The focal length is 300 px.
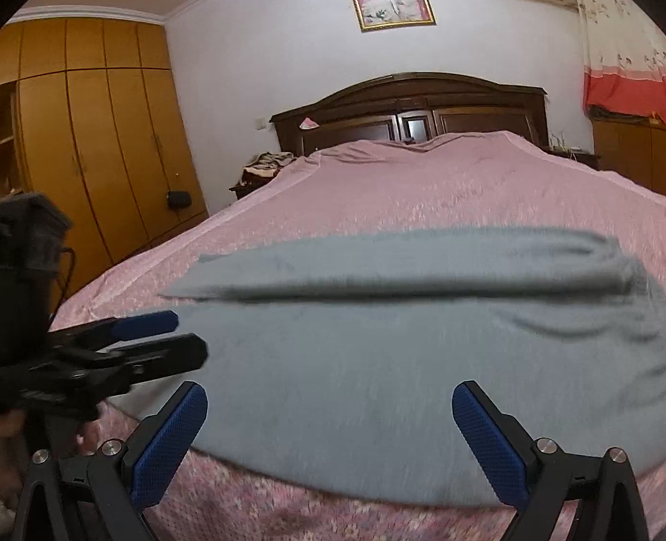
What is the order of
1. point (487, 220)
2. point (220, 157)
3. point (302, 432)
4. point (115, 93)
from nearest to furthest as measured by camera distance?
point (302, 432), point (487, 220), point (115, 93), point (220, 157)

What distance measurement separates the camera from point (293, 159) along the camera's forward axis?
220.7 cm

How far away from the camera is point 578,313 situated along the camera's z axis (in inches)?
6.90

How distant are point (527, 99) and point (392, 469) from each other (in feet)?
8.596

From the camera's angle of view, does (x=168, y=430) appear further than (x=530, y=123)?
No

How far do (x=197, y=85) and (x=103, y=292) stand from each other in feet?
8.883

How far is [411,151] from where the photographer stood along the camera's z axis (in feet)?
5.569

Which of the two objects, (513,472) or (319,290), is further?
(319,290)

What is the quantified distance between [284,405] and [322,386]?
30 millimetres

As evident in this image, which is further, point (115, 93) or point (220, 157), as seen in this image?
point (220, 157)

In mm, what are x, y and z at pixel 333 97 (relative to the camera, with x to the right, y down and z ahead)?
(6, -1405, 2118)

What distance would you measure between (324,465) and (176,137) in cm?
303.6

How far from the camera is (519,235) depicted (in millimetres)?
304

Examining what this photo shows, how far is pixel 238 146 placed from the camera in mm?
2515

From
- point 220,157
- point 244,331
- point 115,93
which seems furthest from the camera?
point 220,157

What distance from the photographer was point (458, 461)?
122 mm

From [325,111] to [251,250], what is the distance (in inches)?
83.69

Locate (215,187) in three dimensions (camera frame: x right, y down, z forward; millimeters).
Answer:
(-1165, -848, 2742)

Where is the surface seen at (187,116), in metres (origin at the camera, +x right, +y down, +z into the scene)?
(-1.455, -1.598, 2.457)

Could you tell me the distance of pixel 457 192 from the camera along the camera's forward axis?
1.881 feet

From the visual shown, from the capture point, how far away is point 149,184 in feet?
6.870

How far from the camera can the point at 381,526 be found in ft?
0.356

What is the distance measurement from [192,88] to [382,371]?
3196 millimetres
